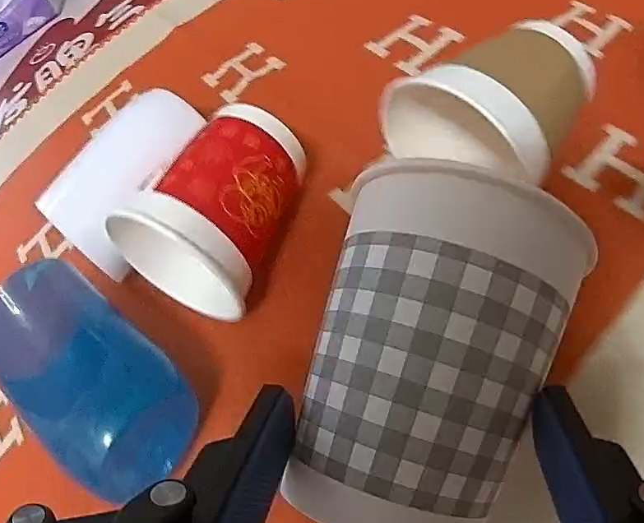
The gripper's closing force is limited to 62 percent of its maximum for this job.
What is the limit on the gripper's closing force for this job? The closing force is limited to 62 percent of the maximum.
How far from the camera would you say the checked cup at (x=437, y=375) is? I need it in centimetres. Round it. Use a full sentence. The camera is separated from the checked cup at (x=437, y=375) by 10 cm.
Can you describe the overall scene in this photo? Several cups and other objects are spread over an orange cloth patterned with pale letter H shapes. A grey-and-white checked cup is in front, with a red cup, a tan cup, a white cylindrical item and a glossy blue object around it.
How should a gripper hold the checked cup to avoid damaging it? Grip it gently around the sides, using only light force so the thin wall doesn't crush.
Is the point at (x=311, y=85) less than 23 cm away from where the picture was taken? no
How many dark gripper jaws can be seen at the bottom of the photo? Two jaws
